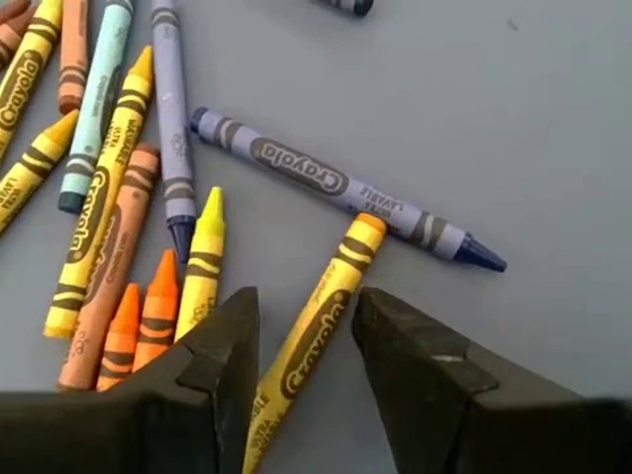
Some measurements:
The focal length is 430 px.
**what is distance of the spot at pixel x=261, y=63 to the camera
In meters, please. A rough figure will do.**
0.13

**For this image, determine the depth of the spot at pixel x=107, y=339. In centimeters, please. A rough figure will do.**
11

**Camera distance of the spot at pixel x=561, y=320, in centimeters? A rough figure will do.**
11

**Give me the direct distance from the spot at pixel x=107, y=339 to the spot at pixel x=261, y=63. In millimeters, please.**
91

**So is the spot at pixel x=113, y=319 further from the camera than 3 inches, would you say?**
yes

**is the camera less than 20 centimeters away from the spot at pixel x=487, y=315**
yes

